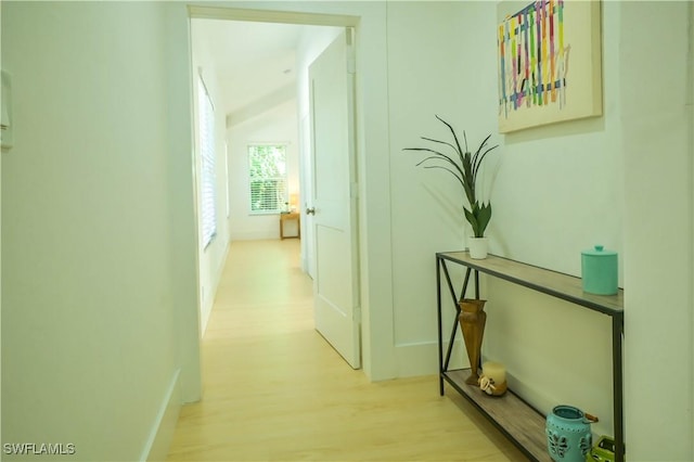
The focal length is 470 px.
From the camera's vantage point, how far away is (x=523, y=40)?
207 centimetres

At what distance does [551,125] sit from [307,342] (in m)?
2.22

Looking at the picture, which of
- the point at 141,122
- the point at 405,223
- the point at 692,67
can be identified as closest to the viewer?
the point at 692,67

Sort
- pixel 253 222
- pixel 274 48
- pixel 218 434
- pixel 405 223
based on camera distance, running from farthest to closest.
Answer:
pixel 253 222, pixel 274 48, pixel 405 223, pixel 218 434

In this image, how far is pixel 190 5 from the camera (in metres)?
2.37

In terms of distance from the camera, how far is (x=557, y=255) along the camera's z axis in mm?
1971

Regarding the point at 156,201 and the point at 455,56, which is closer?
the point at 156,201

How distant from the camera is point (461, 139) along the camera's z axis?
2668 mm

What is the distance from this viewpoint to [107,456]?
1.26 m

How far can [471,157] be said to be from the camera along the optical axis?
104 inches

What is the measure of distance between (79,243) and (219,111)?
21.0ft

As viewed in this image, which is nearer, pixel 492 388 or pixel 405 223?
pixel 492 388

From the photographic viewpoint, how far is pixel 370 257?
104 inches

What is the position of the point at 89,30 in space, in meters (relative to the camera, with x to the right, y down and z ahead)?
(-0.67, -0.52, 1.23)

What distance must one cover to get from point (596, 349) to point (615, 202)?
0.56m

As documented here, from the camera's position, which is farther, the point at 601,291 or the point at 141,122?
the point at 141,122

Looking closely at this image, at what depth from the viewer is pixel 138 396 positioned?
161 centimetres

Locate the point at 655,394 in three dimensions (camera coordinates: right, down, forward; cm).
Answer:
(66, 35, 102)

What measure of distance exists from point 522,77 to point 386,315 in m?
1.41

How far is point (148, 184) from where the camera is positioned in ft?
6.13

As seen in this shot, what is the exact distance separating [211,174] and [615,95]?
471 centimetres

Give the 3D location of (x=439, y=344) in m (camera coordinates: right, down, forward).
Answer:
(0.49, 0.60, 2.51)

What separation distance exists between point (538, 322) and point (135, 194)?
5.76 feet
